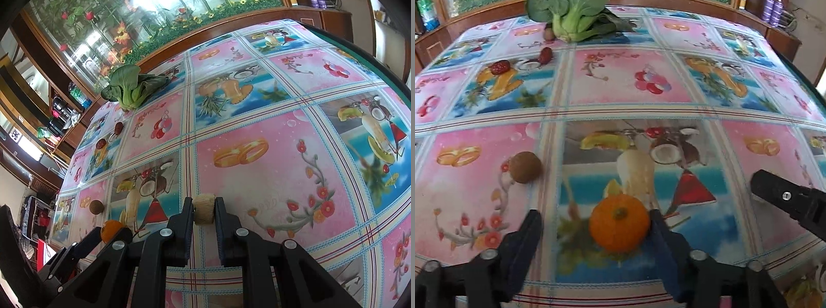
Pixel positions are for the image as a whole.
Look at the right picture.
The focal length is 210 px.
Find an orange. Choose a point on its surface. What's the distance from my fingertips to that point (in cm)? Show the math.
Where the fingertips would meet: pixel (592, 216), depth ≈ 13.1 cm
Orange: pixel (618, 222), depth ≈ 9.8 cm
Forward = object depth − fingertip depth = 9.8 − 13.1 = -3.3 cm
Right of the fingertips ≈ 1.3 cm
Down from the fingertips ≈ -0.5 cm
Total distance = √(forward² + right² + down²) = √((-3.3)² + 1.3² + (-0.5)²) = 3.6 cm
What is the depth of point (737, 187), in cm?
13.2
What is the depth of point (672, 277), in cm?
6.6
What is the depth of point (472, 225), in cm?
12.5
